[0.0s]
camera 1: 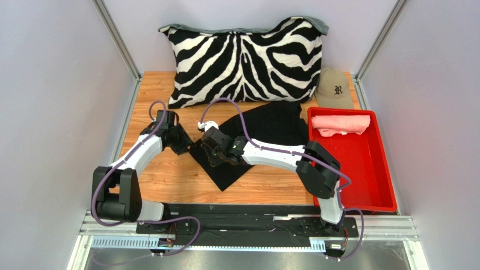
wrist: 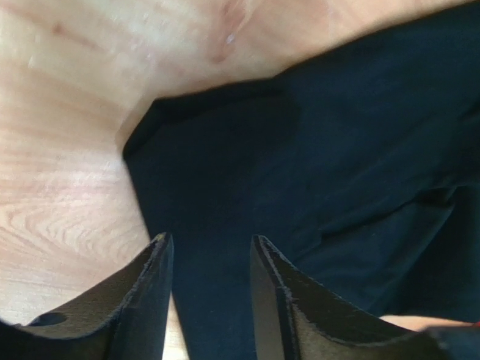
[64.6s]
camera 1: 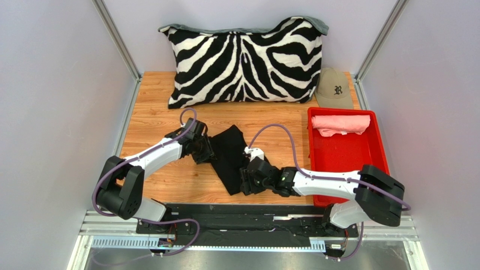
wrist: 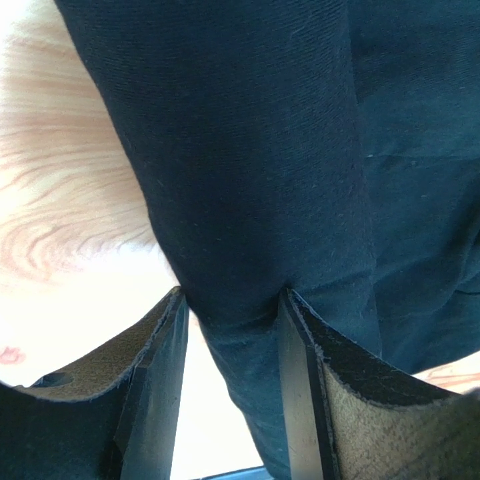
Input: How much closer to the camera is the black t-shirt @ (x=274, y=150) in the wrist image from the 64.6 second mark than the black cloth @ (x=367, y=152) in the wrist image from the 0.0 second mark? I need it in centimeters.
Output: 11.6 cm
